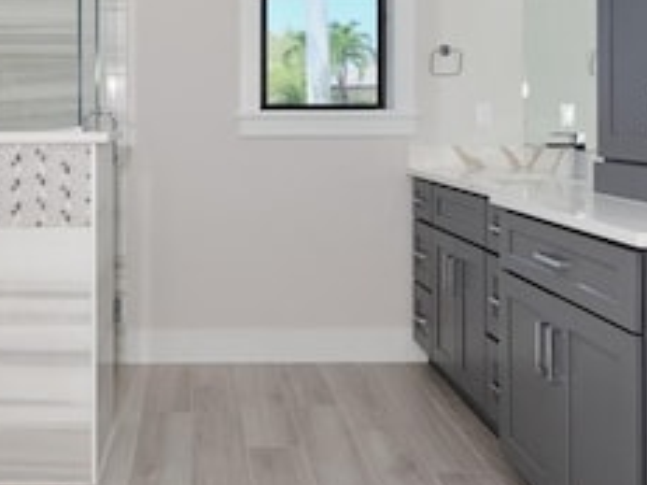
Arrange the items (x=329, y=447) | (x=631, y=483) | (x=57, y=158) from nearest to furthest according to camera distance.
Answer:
(x=631, y=483), (x=57, y=158), (x=329, y=447)

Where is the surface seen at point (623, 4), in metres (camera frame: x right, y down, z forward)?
(0.85, -0.69, 2.59)

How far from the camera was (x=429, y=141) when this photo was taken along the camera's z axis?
166 inches

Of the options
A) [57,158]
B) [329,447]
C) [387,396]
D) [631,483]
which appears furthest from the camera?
[387,396]

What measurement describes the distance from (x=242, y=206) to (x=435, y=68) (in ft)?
3.65

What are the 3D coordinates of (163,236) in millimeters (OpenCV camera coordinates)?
(-754, -31, 4097)

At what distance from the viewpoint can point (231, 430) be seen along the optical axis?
3302 mm

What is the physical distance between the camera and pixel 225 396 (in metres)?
3.68

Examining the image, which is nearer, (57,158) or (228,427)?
(57,158)

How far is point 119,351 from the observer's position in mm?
4072

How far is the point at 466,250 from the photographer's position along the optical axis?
11.1 ft

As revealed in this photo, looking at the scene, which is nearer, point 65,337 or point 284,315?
point 65,337

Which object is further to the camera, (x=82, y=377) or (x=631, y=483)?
(x=82, y=377)

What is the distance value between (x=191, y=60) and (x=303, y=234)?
0.97 metres

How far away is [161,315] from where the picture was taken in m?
4.12

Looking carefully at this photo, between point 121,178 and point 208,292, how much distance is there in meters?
0.67

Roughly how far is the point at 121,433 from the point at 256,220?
1273 mm

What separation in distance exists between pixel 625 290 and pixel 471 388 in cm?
139

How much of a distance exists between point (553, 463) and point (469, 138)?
2037 millimetres

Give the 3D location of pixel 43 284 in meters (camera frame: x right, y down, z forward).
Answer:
(-0.88, 0.13, 2.71)

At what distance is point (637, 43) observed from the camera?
2527 millimetres

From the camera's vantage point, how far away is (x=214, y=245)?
13.6ft

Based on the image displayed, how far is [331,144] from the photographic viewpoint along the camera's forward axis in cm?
415
